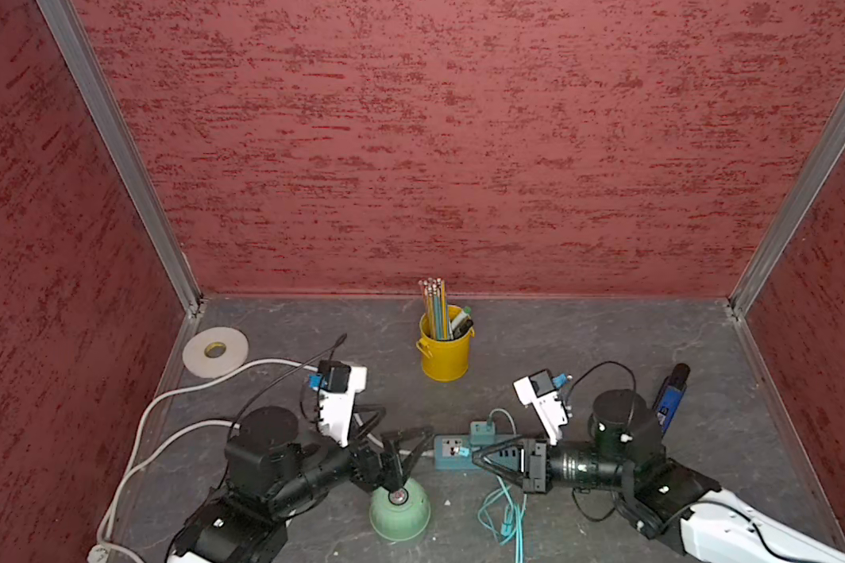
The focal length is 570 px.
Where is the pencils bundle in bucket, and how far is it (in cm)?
(437, 329), 104.2 cm
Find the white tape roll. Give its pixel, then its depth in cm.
(202, 357), 112.0 cm
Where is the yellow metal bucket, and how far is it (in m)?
(445, 360), 1.061 m
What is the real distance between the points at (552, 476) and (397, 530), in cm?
26.0
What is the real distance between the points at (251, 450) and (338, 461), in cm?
12.2
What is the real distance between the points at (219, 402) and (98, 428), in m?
0.20
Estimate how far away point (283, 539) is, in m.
0.58
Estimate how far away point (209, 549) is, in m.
0.53
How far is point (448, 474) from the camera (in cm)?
97.7
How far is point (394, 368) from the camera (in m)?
1.12
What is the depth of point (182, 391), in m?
1.06
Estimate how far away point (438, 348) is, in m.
1.03
